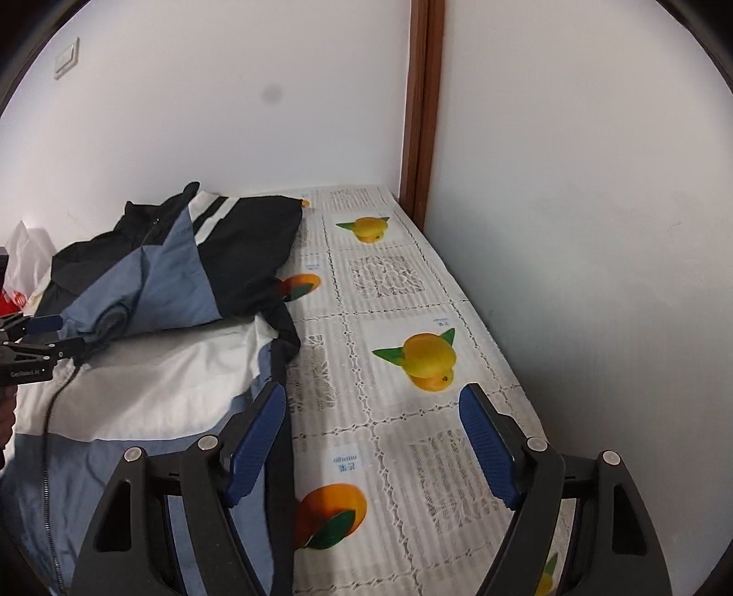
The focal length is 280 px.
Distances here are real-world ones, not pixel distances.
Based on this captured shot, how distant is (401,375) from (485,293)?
9.86 inches

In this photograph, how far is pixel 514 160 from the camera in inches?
11.89

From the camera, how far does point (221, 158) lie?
458 mm

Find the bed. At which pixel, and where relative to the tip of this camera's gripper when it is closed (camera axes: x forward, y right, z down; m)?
(394, 275), offset (0.215, 0.027, -0.080)

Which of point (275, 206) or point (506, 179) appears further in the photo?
point (275, 206)

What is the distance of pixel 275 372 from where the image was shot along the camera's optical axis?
0.718ft

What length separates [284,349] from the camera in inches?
9.34

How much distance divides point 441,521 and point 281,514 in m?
0.107

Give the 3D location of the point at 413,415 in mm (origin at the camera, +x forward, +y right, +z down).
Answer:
(215, 34, 83)

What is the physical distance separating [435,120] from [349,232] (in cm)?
29.7

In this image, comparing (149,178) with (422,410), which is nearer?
(422,410)

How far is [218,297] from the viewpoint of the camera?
0.272m

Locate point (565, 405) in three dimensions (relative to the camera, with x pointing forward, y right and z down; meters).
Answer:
(0.267, 0.231, 0.111)

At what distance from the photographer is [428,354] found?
261 mm

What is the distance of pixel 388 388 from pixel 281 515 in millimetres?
134

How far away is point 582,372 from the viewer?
0.247 m

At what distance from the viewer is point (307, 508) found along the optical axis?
0.513ft

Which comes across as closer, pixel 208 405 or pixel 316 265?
pixel 208 405

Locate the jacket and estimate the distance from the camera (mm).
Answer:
(151,381), 217 mm
